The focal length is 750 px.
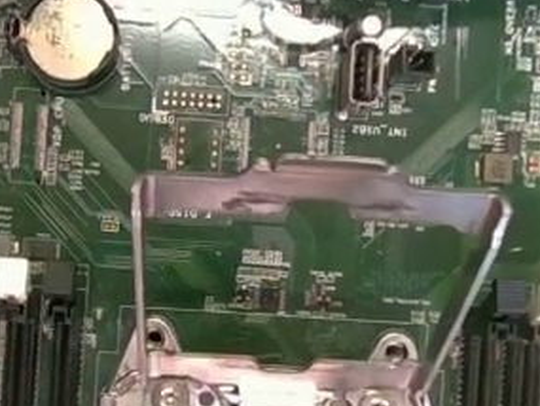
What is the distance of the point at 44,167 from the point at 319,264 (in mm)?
68

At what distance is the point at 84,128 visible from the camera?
0.570 ft

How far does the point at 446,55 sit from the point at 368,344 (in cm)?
7.1

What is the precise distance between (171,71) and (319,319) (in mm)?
67

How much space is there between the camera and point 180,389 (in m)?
0.165

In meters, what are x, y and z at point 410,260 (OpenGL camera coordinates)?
(0.033, -0.014, -0.179)

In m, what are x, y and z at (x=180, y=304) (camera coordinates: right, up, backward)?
(-0.021, -0.024, -0.173)

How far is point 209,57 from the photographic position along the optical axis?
0.178 metres

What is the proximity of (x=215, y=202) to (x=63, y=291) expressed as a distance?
0.136ft

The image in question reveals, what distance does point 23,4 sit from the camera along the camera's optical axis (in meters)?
0.169

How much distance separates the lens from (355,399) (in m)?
0.170

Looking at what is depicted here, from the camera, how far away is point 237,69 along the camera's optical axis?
0.179 m

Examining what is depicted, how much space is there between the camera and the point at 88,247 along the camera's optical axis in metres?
0.172

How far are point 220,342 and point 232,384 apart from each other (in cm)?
1.1

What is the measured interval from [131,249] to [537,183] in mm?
97

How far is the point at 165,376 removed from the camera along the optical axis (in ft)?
0.544

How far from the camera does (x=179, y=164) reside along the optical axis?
175 millimetres

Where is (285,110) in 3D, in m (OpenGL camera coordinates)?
(0.003, 0.021, -0.179)
